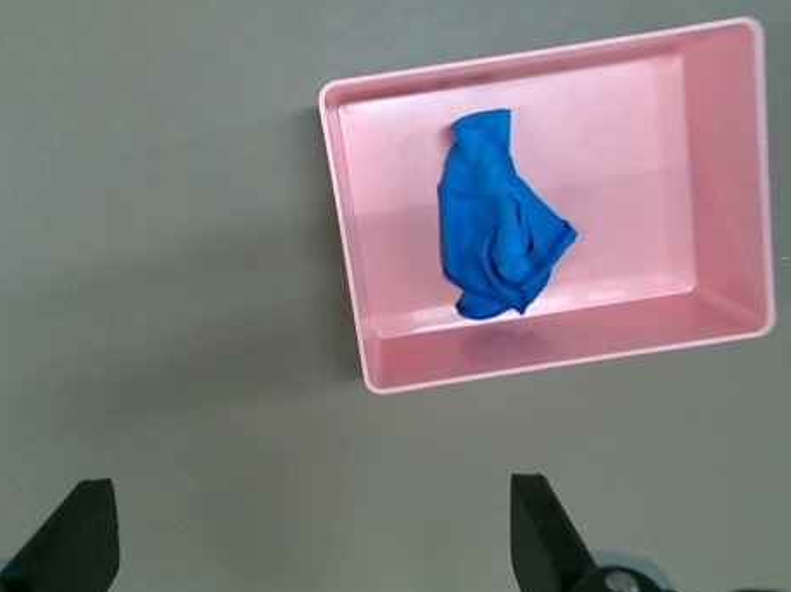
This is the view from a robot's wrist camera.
which direction should the robot hand go, and how much, to face the blue cloth at pixel (x=505, y=239) straight on
(a) 136 mm to the left and 20 mm down
(b) 136 mm to the right and 20 mm down
(c) 136 mm to the left and 20 mm up
(d) 136 mm to the right and 20 mm up
(d) 136 mm to the right and 20 mm up
Report the distance the blue cloth at pixel (x=505, y=239) lies ahead of the fingertips along the gripper's heading.
(a) 583 mm
(b) 394 mm
(b) 394 mm
